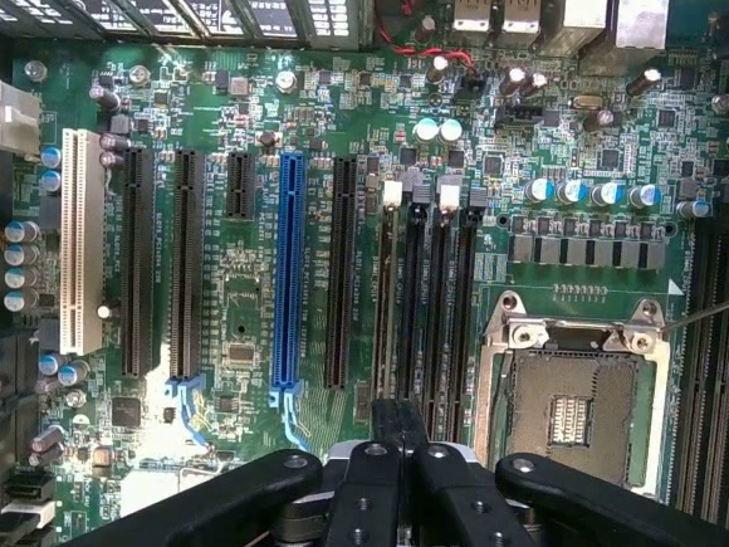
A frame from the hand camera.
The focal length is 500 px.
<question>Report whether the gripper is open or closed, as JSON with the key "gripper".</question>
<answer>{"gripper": "closed"}</answer>
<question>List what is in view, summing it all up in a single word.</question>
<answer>Motherboard</answer>
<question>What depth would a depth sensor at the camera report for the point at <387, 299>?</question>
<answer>196 mm</answer>
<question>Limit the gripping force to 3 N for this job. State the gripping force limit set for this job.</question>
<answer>3 N</answer>
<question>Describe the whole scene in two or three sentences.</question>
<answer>A green computer motherboard fills the view, with a row of long slots on the left, including one white and one blue, and memory slots near the middle. A processor socket in a metal frame is at the lower right, and many small components and cylindrical capacitors are spread over the board. Black gripper parts reach in from the bottom edge.</answer>
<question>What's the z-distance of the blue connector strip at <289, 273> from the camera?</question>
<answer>191 mm</answer>
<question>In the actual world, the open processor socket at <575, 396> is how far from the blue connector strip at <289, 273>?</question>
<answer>124 mm</answer>
